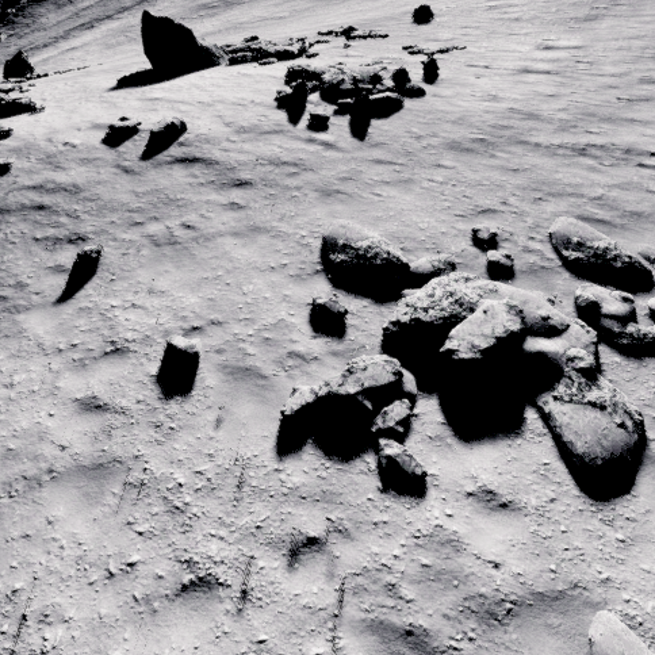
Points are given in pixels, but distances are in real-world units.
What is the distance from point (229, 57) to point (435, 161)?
46.5ft

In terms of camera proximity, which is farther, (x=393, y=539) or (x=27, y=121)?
(x=27, y=121)

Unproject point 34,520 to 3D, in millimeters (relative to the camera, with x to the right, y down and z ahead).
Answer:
(-3848, 2527, 5291)

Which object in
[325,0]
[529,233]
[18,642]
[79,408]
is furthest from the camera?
[325,0]

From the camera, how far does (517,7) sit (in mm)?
24865

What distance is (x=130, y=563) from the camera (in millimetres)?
4984

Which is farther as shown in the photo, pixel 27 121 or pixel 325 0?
pixel 325 0

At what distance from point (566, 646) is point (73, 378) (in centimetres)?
747

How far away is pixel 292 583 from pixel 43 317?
22.1ft

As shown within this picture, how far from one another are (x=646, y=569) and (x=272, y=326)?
19.4 ft

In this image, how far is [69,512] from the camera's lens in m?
5.38

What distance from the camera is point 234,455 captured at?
5975 mm

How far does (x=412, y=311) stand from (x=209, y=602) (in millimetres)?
5153

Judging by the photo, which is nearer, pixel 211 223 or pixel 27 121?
pixel 211 223

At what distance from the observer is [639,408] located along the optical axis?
6895 mm

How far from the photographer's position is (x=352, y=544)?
17.1ft

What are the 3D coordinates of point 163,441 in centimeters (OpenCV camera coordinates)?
(-242, 168, 610)

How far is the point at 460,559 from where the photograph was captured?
5.15m

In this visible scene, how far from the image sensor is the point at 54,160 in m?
12.4

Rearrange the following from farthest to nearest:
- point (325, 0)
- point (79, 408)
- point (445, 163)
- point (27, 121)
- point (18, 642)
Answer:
point (325, 0) → point (27, 121) → point (445, 163) → point (79, 408) → point (18, 642)

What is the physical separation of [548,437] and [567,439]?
0.80 feet

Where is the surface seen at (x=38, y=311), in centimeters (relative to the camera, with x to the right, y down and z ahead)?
(-572, -30, 809)

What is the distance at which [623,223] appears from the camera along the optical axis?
1012 centimetres
